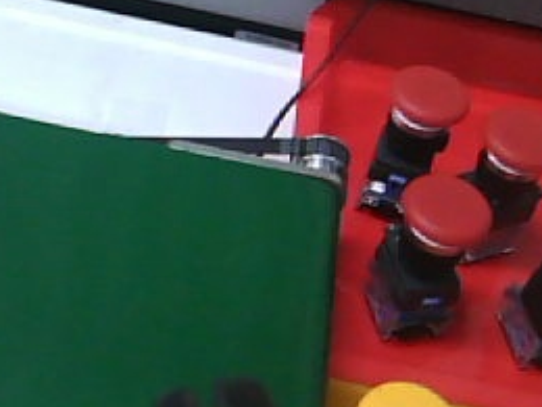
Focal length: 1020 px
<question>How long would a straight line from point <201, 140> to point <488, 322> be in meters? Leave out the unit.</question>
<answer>0.162</answer>
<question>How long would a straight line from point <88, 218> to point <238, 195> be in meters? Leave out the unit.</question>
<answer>0.064</answer>
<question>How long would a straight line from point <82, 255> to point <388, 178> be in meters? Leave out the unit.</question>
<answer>0.175</answer>
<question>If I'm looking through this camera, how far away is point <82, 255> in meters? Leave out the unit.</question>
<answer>0.392</answer>
